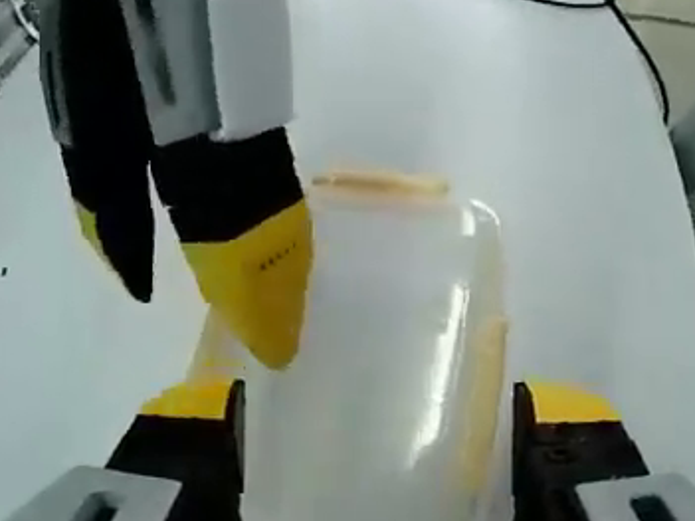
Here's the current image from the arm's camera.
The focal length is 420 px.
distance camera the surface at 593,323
19.3 cm
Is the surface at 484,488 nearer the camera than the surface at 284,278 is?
No
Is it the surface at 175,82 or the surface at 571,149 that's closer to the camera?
The surface at 175,82
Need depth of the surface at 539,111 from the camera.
26.6 cm
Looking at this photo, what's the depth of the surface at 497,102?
28.0 cm
